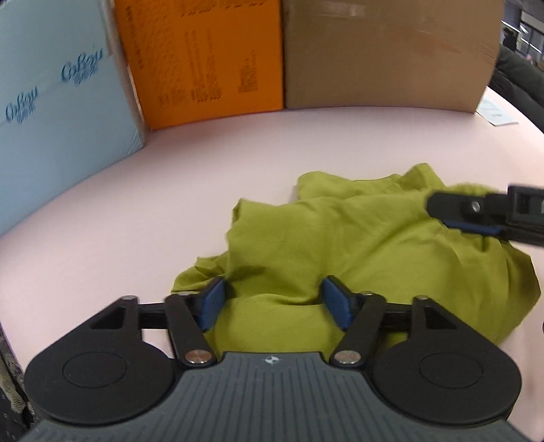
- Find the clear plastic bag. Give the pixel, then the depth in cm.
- not in this picture
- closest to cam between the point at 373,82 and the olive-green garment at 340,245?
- the olive-green garment at 340,245
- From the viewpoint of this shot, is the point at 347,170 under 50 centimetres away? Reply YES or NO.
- YES
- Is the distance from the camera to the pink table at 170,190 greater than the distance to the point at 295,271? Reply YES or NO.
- YES
